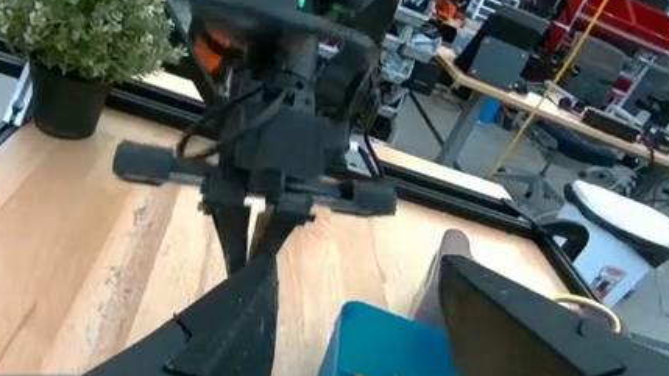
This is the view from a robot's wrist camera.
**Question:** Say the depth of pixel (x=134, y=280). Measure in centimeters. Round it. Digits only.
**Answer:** 41

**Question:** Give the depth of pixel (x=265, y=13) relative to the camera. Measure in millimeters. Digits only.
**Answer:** 250

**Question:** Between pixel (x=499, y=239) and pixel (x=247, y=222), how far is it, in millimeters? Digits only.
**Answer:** 539

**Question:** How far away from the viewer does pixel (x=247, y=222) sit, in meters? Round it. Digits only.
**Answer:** 0.32

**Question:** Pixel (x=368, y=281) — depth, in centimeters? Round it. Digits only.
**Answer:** 55

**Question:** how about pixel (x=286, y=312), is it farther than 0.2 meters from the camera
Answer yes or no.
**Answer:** yes

